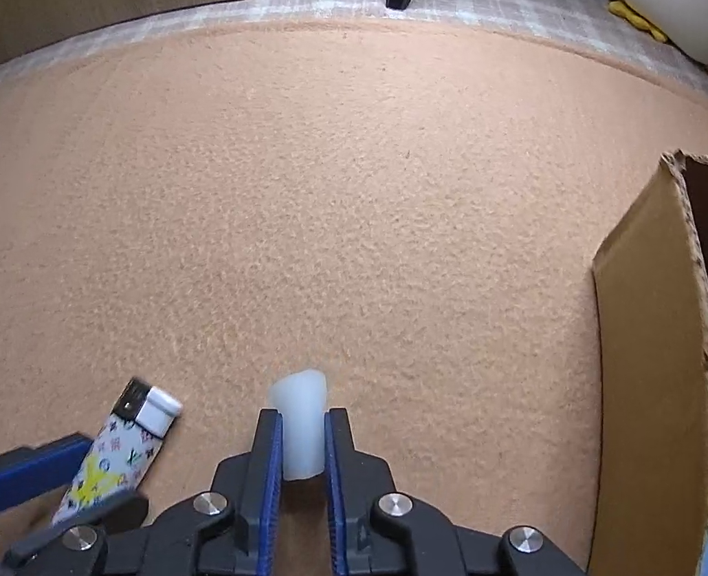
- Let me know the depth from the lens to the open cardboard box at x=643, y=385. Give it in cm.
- about 10.1 cm
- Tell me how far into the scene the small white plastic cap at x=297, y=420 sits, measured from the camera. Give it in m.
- about 0.117 m
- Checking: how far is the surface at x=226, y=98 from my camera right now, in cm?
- about 20.8 cm
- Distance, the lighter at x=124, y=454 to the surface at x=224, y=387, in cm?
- about 4.3 cm
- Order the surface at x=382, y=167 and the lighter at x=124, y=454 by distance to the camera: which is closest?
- the lighter at x=124, y=454
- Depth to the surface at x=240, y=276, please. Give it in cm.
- about 15.9 cm
